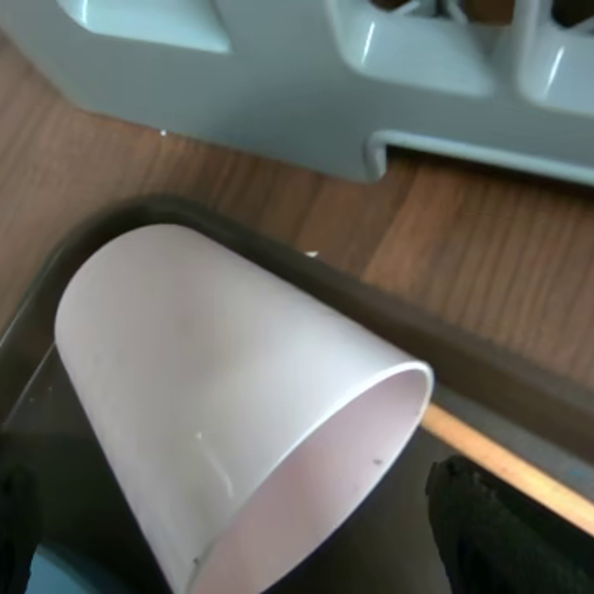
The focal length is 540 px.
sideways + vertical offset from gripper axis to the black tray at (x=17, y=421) 8.4 centimetres left, 6.5 centimetres down
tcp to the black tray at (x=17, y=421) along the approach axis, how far 9.7 centimetres
